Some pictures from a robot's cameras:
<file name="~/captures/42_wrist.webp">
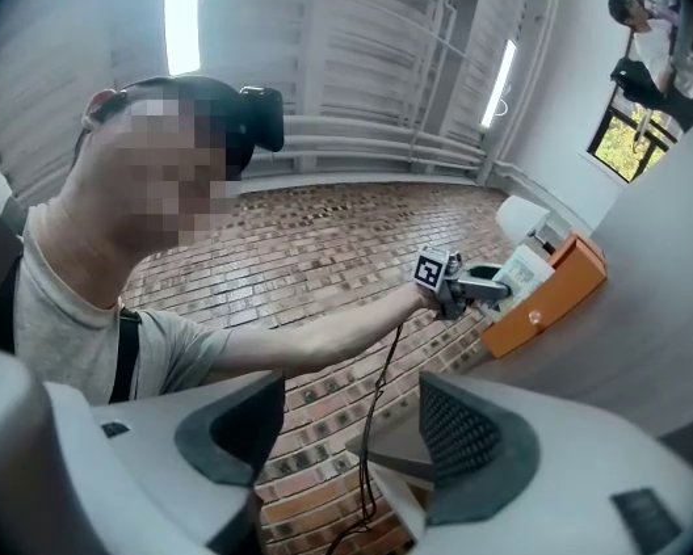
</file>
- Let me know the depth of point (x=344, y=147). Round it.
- 5 ft
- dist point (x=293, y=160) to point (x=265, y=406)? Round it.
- 6 ft
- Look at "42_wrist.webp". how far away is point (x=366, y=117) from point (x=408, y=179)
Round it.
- 2 ft
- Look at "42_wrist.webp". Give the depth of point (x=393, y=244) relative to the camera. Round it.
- 4 ft
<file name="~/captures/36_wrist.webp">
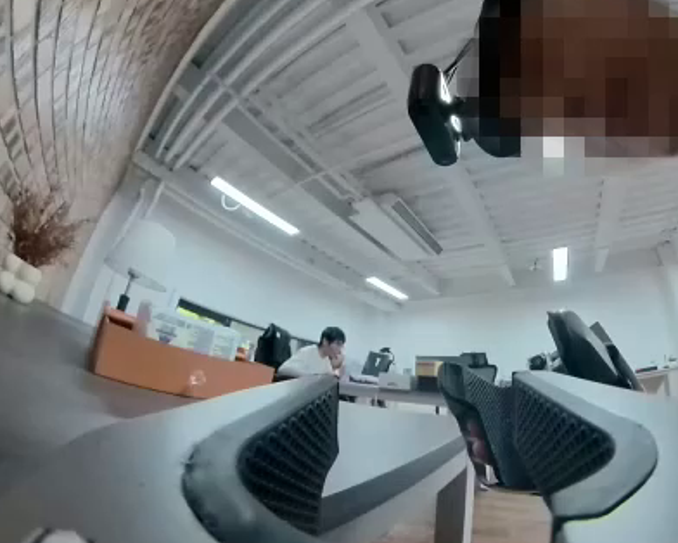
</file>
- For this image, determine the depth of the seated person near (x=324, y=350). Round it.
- 7 ft
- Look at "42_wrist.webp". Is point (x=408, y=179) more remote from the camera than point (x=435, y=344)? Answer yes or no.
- yes
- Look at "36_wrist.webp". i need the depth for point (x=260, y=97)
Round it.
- 6 ft
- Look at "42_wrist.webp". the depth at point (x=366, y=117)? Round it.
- 5 ft
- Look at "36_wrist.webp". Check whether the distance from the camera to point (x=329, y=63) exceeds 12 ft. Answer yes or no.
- no
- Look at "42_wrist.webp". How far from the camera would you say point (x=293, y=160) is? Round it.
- 5 ft
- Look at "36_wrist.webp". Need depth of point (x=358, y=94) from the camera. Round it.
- 6 ft
